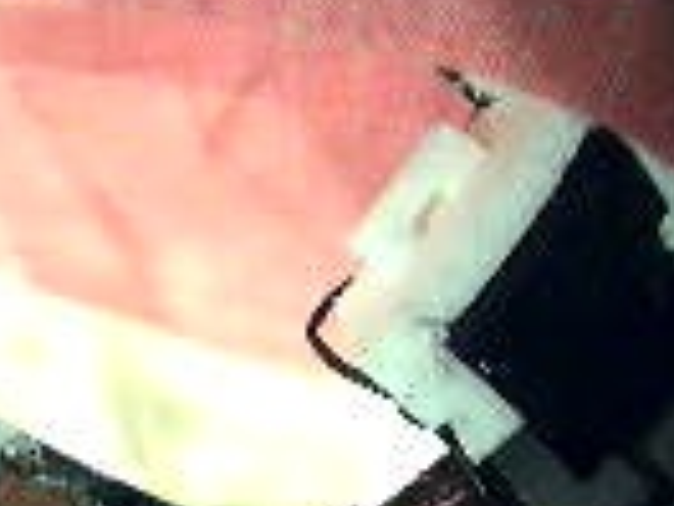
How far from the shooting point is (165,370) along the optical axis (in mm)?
231

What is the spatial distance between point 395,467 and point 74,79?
11.70 inches

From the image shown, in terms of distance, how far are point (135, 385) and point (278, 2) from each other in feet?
0.83

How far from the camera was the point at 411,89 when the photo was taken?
152 mm

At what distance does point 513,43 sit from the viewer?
0.14 meters

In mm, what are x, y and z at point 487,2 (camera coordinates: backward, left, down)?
(-137, -64, -95)

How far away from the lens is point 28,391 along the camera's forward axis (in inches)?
10.53

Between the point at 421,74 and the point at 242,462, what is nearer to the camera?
the point at 421,74

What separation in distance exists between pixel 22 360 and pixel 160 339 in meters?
0.17

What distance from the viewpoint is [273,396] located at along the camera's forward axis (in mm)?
229

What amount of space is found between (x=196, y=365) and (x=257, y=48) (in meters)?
0.18

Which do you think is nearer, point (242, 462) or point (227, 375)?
point (227, 375)

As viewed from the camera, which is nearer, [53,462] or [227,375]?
[227,375]

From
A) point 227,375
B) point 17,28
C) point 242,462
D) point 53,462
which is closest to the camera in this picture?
point 17,28

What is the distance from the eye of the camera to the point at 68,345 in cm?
23.4

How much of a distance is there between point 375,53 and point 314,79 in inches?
1.03

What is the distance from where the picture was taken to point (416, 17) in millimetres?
141

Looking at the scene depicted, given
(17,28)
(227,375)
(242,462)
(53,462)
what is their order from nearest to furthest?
(17,28) → (227,375) → (242,462) → (53,462)

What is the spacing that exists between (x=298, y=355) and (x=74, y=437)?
264 mm

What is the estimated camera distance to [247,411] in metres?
0.24

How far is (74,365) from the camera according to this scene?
242 millimetres

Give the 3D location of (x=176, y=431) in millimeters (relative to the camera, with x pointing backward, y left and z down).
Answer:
(-256, 116, 137)

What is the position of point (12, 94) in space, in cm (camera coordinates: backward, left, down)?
(-14.9, 16.4, -9.2)
